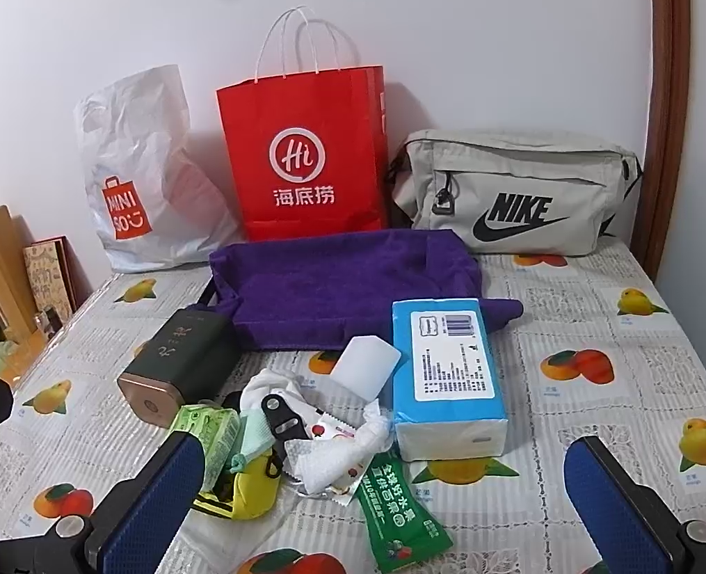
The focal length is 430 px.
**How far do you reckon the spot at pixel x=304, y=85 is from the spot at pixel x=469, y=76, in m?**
0.272

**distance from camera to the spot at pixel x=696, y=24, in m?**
0.422

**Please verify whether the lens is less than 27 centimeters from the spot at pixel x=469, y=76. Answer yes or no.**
no

